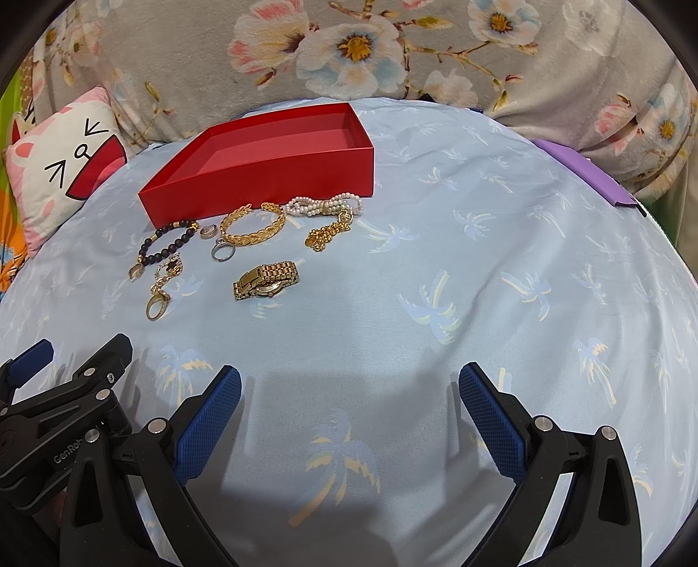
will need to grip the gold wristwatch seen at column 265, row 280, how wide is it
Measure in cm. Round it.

About 2cm.

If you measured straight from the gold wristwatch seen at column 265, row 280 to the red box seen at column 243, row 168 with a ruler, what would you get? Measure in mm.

About 117mm.

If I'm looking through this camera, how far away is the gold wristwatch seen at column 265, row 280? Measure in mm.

About 163mm.

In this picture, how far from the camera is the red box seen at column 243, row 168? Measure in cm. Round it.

About 21cm.

